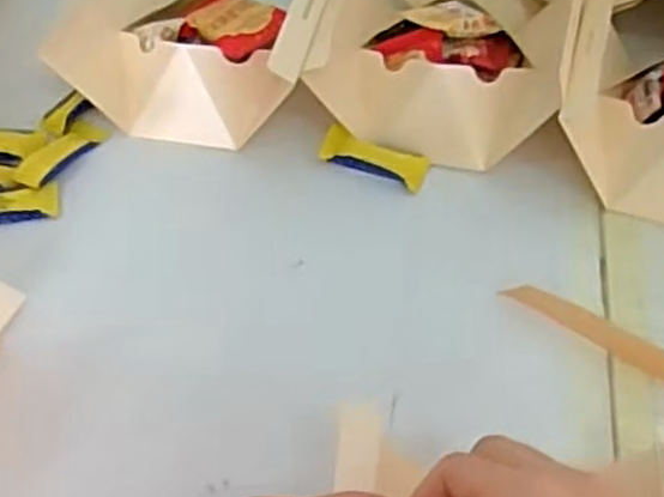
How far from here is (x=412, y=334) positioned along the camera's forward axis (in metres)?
0.480

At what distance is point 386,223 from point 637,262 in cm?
14.4

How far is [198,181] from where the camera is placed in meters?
0.545

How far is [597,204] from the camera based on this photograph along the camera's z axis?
0.528 m

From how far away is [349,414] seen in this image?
38.5 centimetres

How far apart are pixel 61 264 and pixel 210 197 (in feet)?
0.305

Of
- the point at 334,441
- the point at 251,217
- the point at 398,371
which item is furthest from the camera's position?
the point at 251,217

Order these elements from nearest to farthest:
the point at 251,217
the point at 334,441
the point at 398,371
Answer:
1. the point at 334,441
2. the point at 398,371
3. the point at 251,217

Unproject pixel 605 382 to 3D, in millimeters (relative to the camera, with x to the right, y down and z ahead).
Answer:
(141, 69, 460)

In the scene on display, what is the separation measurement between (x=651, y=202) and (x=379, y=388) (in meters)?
0.195

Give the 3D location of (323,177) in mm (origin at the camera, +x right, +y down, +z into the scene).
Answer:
(-5, -43, 543)

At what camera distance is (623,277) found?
501 mm

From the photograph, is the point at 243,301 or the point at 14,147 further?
the point at 14,147

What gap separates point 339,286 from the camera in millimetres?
500

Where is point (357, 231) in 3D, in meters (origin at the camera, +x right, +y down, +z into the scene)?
(0.015, -0.010, 0.521)

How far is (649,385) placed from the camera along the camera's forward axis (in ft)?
1.497

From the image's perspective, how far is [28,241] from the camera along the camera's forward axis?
0.520m

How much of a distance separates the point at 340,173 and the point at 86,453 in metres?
0.217

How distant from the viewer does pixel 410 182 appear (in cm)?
53.7

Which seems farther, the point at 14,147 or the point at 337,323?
the point at 14,147

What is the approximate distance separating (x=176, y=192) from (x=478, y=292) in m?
0.189

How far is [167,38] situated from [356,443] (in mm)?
294

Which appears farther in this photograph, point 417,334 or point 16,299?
point 417,334
